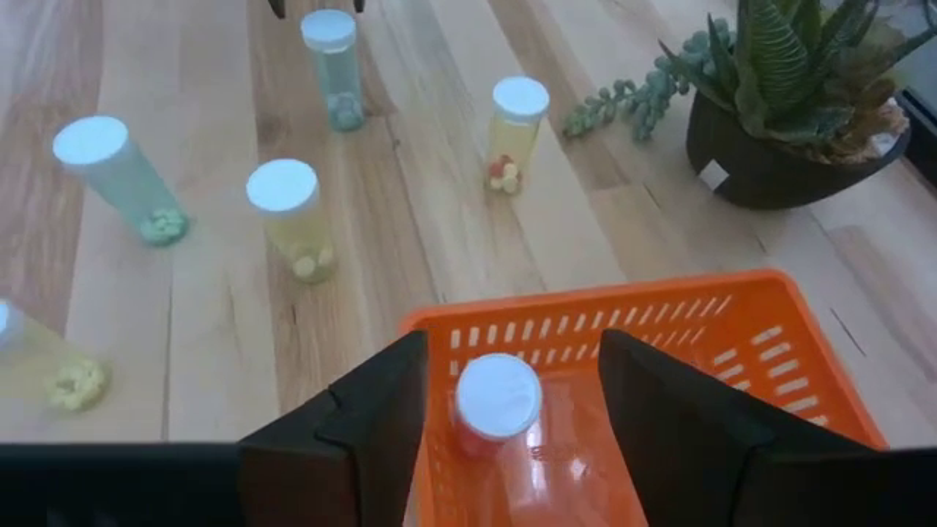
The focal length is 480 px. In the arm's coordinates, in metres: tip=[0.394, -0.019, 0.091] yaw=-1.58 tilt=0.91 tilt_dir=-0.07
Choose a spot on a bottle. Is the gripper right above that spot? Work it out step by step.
Bottle: at (95, 148)
Going straight down, the gripper lands at: (492, 397)
Error right in the picture ≈ -0.155 m
Error up in the picture ≈ 0.094 m
Picture right, in the arm's axes = (cos(yaw), sin(yaw)) = (cos(-1.58), sin(-1.58)) = (-0.009, -1.000)
Picture up, in the arm's axes = (-sin(yaw), cos(yaw)) = (1.000, -0.009)
Move = error right × picture right + error up × picture up = -0.155 × (-0.009, -1.000) + 0.094 × (1.000, -0.009) = (0.095, 0.154) m
Target = tip + move = (0.394, -0.019) + (0.095, 0.154) = (0.489, 0.135) m
Distance to move = √(0.095² + 0.154²) = 0.181 m
Lined up (within 0.02 m)? 0.181 ≥ 0.02, so no
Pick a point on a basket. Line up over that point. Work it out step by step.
Basket: at (729, 321)
Going straight down, the gripper lands at: (492, 397)
Error right in the picture ≈ 0.108 m
Error up in the picture ≈ 0.045 m
Picture right, in the arm's axes = (cos(yaw), sin(yaw)) = (cos(-1.58), sin(-1.58)) = (-0.009, -1.000)
Picture up, in the arm's axes = (-sin(yaw), cos(yaw)) = (1.000, -0.009)
Move = error right × picture right + error up × picture up = 0.108 × (-0.009, -1.000) + 0.045 × (1.000, -0.009) = (0.044, -0.108) m
Target = tip + move = (0.394, -0.019) + (0.044, -0.108) = (0.438, -0.127) m
Distance to move = √(0.044² + (-0.108)²) = 0.117 m
Lined up already (within 0.02 m)? 0.117 ≥ 0.02, so no
